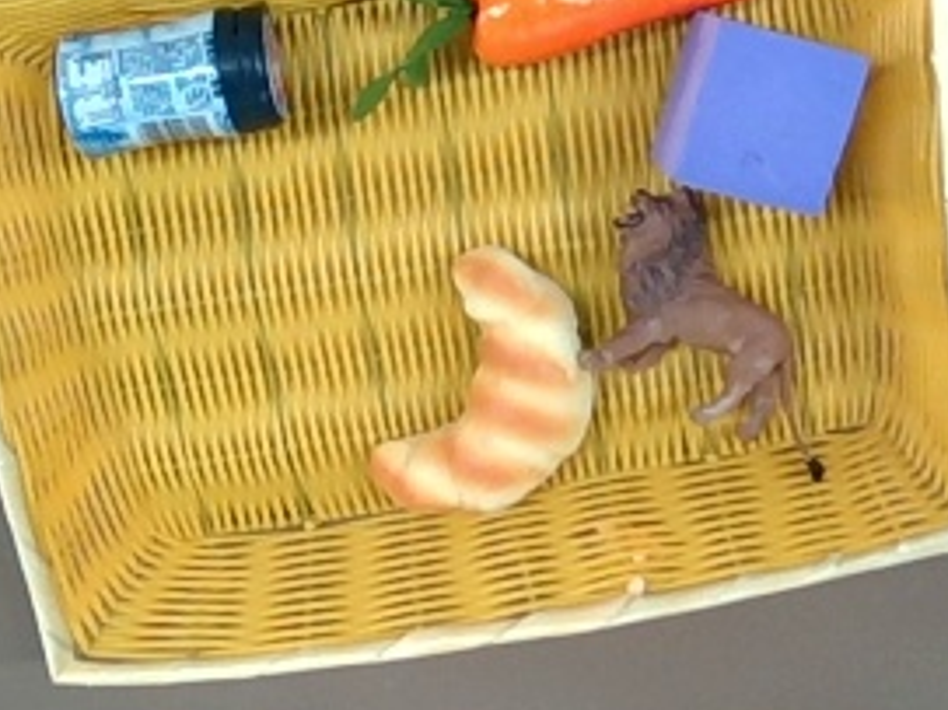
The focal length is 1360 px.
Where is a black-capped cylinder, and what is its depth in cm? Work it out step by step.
Position in the image: (166, 78)
Endpoints: (59, 101), (276, 65)
Span in pixels = sqrt((276 - 59)^2 + (101 - 65)^2) = 220 px
Physical span: about 8.0 cm
Distance = focal length * physical span / span in pixels = 1360 * 8.0 / 220 = 49.5 cm
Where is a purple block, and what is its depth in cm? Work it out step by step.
Position in the image: (760, 113)
Endpoints: (670, 92), (849, 139)
Span in pixels = sqrt((849 - 670)^2 + (139 - 92)^2) = 185 px
Physical span: about 6.8 cm
Distance = focal length * physical span / span in pixels = 1360 * 6.8 / 185 = 50.0 cm
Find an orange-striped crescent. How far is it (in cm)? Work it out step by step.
Position in the image: (498, 389)
Endpoints: (451, 508), (550, 280)
Span in pixels = sqrt((550 - 451)^2 + (508 - 280)^2) = 249 px
Physical span: about 10.3 cm
Distance = focal length * physical span / span in pixels = 1360 * 10.3 / 249 = 56.3 cm
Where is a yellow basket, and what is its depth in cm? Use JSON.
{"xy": [446, 239], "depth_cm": 56.6}
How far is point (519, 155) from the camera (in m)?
0.558
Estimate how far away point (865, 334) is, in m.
0.572
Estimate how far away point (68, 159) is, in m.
0.554
